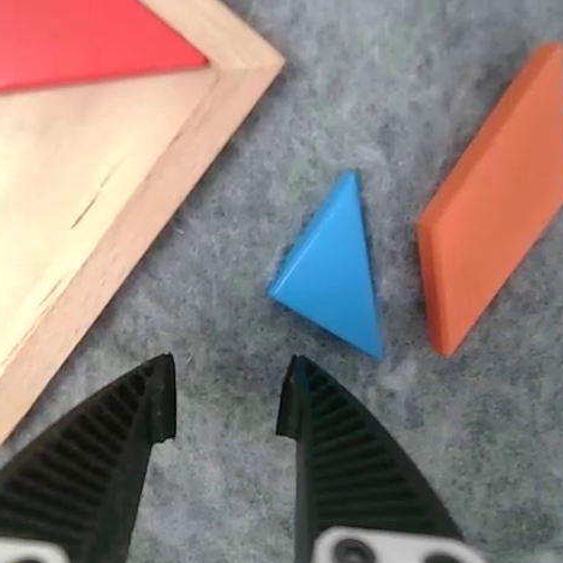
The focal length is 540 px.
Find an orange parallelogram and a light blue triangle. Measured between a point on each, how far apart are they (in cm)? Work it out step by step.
Orange parallelogram: pixel (492, 198), depth ≈ 12.5 cm
Light blue triangle: pixel (330, 270), depth ≈ 12.8 cm
Difference in the image plane ≈ 4.0 cm
Depth difference = 12.8 - 12.5 = 0.3 cm
Total distance = √(difference in the image plane² + depth difference²) = √(4.0² + 0.3²) = 4.0 cm
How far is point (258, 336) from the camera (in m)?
0.140
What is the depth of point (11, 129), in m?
0.121
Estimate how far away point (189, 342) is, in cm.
13.9
